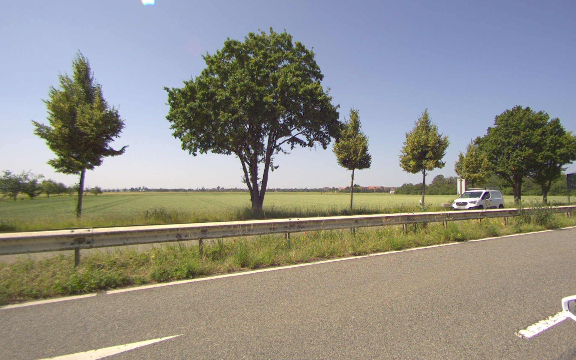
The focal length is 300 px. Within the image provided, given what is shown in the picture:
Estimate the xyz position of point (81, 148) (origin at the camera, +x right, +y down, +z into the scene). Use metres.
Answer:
(-11.96, -1.86, 16.89)

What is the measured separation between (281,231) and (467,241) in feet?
16.7

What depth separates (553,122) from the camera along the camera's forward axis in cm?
4029

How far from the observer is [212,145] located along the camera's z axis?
1930 centimetres

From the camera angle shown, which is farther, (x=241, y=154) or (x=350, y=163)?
(x=350, y=163)

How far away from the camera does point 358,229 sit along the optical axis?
320 inches

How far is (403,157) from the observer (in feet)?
107

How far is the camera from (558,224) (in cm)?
1177

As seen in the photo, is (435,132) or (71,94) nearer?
(71,94)

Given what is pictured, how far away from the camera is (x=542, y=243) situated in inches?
312

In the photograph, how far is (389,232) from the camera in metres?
7.41

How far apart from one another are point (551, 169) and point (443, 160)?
914 inches

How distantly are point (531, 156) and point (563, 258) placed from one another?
41.4m

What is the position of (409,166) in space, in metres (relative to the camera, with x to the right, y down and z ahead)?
(13.08, -1.70, 32.28)

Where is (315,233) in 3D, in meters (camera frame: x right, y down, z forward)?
(0.65, 1.26, 7.56)

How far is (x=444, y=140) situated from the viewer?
32.0 m

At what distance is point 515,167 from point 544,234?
135 ft

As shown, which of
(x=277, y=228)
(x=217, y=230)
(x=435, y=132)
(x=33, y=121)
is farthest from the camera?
(x=435, y=132)

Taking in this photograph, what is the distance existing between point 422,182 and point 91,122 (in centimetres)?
3078

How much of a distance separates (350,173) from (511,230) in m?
17.8

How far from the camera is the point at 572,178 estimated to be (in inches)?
1743

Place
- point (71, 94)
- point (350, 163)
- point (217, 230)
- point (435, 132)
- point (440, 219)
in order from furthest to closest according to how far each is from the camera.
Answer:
point (435, 132), point (350, 163), point (71, 94), point (440, 219), point (217, 230)

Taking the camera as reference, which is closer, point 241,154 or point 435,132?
point 241,154
